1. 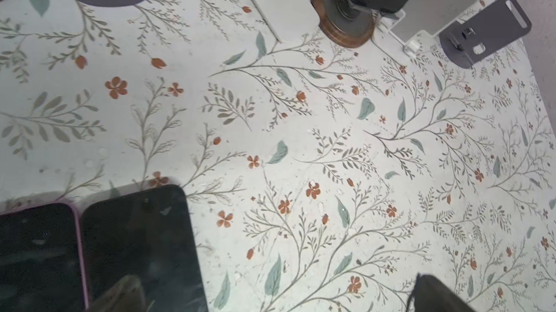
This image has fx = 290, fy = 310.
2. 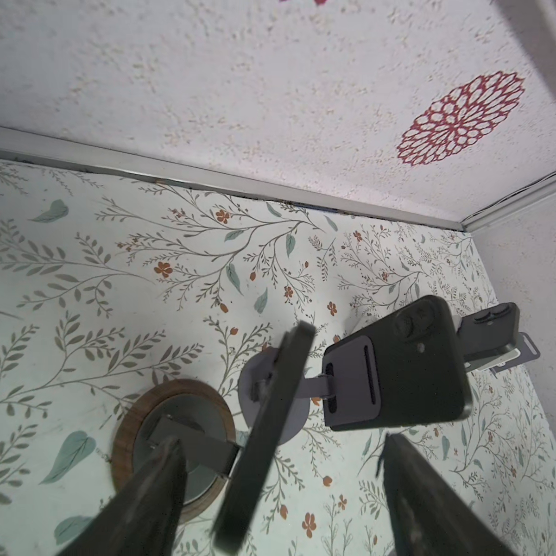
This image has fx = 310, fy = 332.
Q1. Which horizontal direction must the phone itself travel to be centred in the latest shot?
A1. left

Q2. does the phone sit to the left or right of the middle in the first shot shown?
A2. left

